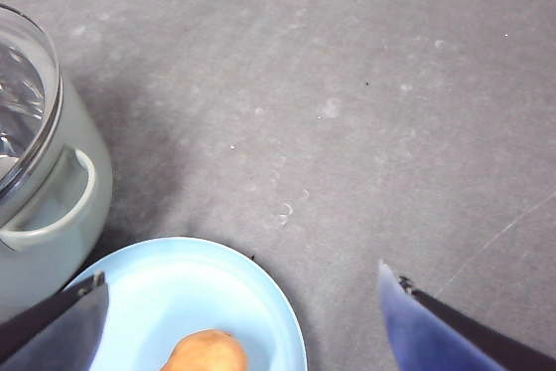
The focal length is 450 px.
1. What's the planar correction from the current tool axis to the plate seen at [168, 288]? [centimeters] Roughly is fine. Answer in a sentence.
In the tool frame, pointing the fingers straight at the plate seen at [168, 288] calls for a shift of 6 centimeters to the left and 13 centimeters down.
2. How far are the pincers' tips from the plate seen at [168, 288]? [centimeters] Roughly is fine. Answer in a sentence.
The gap between the jaw tips and the plate seen at [168, 288] is about 25 centimeters.
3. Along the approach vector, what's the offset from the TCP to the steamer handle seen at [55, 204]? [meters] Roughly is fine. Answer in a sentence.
To be level with the steamer handle seen at [55, 204], the gripper must still advance 0.16 meters.
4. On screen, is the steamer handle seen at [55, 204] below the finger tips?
No.
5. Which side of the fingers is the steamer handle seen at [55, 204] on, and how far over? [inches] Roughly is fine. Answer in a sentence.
The sideways correction needed to align the end effector with the steamer handle seen at [55, 204] is 5 inches to the left.
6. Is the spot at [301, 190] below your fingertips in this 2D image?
No.
